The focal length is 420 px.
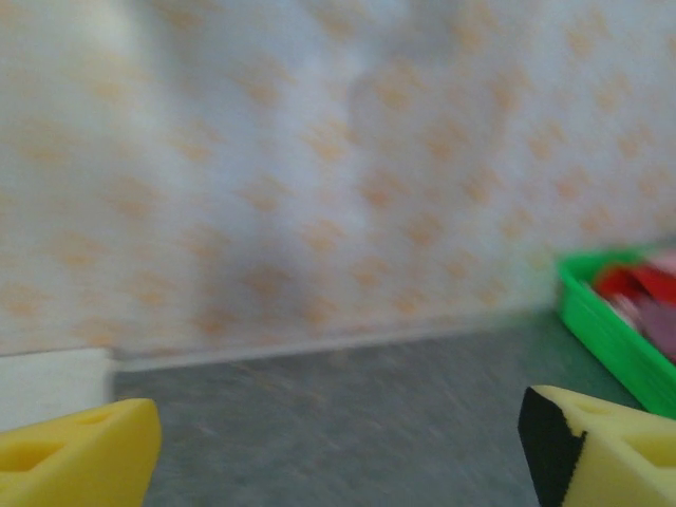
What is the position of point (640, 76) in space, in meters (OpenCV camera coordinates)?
(0.381, -0.220, 0.509)

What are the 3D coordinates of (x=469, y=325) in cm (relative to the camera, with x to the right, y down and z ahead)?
(21.4, 11.2, 64.9)

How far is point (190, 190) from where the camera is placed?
1.501ft

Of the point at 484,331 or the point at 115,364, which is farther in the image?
the point at 484,331

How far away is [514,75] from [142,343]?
0.57 metres

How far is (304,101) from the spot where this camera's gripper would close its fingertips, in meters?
0.39

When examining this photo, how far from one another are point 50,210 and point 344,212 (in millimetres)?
324

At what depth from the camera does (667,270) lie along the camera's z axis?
2.065ft

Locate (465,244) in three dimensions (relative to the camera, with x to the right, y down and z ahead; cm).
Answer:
(18.9, -1.4, 59.3)

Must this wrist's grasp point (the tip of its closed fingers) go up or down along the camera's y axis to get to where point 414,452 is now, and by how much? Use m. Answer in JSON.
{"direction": "down", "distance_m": 0.187}

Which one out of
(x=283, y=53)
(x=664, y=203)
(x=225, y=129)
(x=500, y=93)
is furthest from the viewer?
(x=664, y=203)

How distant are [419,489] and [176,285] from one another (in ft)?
1.19

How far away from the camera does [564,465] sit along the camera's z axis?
0.08m

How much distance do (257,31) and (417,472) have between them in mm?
477

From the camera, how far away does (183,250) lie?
1.622ft

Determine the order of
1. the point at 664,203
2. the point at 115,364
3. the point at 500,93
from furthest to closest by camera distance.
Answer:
the point at 664,203 → the point at 115,364 → the point at 500,93

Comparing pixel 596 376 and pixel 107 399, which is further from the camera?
pixel 596 376

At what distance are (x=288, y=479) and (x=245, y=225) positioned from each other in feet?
0.93

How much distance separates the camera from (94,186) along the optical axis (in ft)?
1.41

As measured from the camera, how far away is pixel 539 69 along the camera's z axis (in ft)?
1.55

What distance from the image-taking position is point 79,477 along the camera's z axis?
67 millimetres

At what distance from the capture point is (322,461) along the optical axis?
17.63 inches

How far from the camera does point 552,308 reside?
69.8 centimetres

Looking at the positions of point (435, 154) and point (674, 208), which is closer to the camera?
point (435, 154)

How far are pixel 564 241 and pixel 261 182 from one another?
47.4 centimetres

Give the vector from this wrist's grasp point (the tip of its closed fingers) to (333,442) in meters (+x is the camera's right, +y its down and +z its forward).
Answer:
(-0.001, 0.177, 0.373)

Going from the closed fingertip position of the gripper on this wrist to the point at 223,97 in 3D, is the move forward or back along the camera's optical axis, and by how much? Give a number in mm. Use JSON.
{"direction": "forward", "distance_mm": 320}
